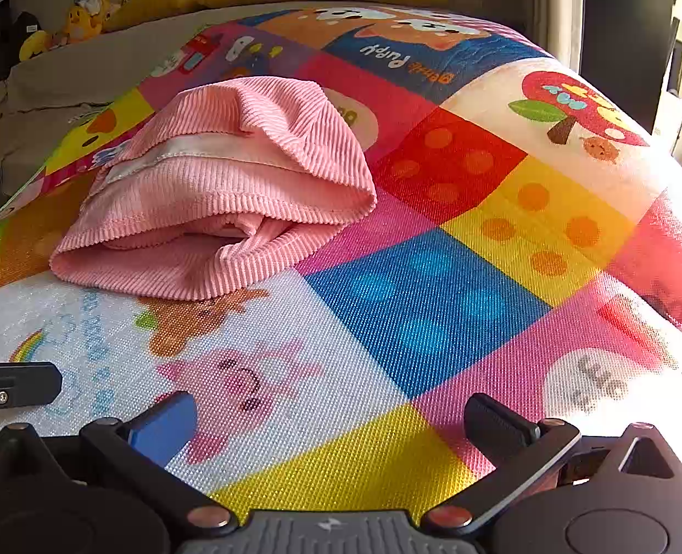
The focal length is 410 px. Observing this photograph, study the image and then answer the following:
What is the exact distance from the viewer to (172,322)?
7.46 inches

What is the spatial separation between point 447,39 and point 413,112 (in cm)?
13.9

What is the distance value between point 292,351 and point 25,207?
0.999ft

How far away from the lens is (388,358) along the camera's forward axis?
7.02 inches

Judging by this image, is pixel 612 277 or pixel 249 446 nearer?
pixel 249 446

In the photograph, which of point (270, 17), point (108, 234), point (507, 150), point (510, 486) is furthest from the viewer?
point (270, 17)

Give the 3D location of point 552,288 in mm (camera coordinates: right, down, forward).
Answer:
(121, 5, 213)

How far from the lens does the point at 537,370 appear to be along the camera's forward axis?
0.563 feet

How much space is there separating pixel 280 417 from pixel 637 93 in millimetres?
1010

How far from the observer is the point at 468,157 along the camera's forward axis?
0.970 feet

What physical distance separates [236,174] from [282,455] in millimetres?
159

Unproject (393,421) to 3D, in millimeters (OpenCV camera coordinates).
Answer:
(21, 56, 152)

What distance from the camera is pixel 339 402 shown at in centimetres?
15.8

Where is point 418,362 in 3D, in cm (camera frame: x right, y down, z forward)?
(3.4, 3.8, 17.6)

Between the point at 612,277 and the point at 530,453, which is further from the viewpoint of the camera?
the point at 612,277

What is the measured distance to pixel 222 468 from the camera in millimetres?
131

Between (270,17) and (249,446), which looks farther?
(270,17)

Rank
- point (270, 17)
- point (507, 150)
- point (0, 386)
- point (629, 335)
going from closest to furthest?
point (0, 386), point (629, 335), point (507, 150), point (270, 17)

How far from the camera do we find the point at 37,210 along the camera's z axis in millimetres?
284

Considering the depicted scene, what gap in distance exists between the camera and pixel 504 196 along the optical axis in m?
0.269

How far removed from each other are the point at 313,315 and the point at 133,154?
170 millimetres

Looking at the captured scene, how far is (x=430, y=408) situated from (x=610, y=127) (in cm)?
27.7

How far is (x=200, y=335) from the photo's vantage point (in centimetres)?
18.4
